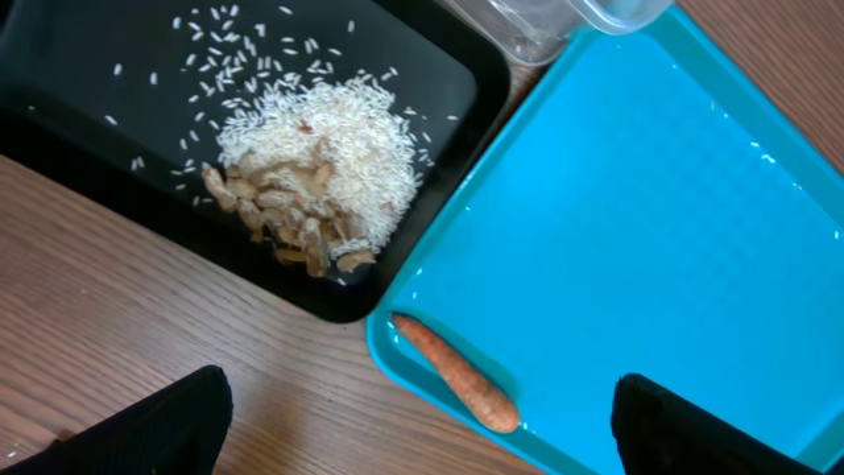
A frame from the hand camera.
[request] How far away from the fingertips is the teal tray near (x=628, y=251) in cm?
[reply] 26.6
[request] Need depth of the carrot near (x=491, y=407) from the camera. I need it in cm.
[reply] 30.2
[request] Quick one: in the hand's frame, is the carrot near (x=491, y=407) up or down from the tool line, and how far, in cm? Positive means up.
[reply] -16.7
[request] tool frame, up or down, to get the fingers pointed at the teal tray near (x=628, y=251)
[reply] down
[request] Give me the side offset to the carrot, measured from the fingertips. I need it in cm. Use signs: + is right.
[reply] 4.8
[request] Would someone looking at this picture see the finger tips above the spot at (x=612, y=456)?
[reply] yes
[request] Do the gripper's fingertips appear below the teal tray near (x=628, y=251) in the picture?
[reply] yes
